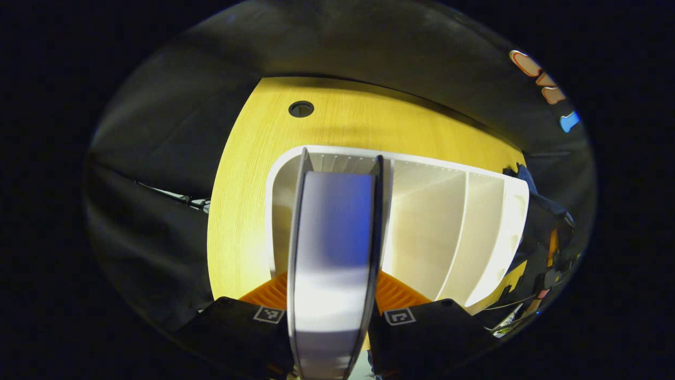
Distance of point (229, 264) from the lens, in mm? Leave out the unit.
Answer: 233
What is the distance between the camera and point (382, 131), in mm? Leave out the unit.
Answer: 319
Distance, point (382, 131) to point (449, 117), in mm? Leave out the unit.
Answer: 248
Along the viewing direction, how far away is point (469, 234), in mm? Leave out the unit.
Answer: 177
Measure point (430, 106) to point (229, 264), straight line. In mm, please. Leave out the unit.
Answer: 609
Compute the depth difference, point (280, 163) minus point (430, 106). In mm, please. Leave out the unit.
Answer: -240
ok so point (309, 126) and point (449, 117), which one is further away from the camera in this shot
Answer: point (449, 117)
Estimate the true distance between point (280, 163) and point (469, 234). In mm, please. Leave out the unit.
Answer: 247
